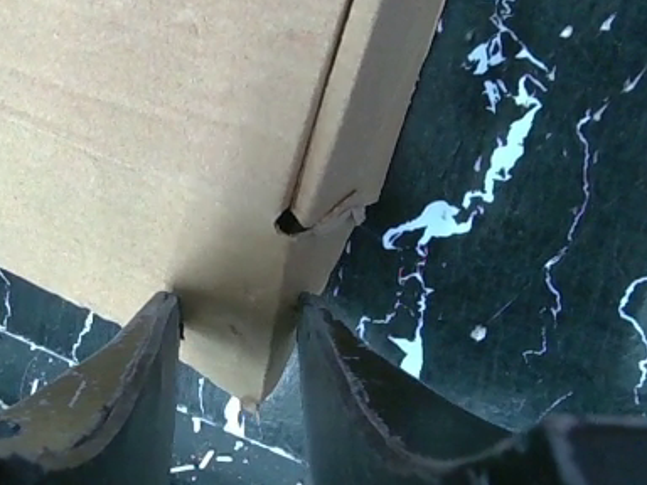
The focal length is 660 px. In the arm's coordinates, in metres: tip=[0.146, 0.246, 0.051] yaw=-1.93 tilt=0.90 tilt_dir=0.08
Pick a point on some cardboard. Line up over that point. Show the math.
Cardboard: at (110, 46)
Where the gripper would land: (241, 315)
Offset right in the picture: about -0.021 m
Offset up in the picture: about 0.058 m
Picture right, in the arm's axes = (cos(yaw), sin(yaw)) = (cos(-1.93), sin(-1.93)) = (-0.352, -0.936)
Picture up, in the arm's axes = (-sin(yaw), cos(yaw)) = (0.936, -0.352)
Move = offset right * picture right + offset up * picture up = -0.021 * (-0.352, -0.936) + 0.058 * (0.936, -0.352) = (0.062, -0.001) m
New position = tip + move = (0.146, 0.246) + (0.062, -0.001) = (0.208, 0.245) m
Length of the move = sqrt(0.062^2 + (-0.001)^2) = 0.062 m
Lined up before moving (within 0.02 m)? 0.062 >= 0.02, so no
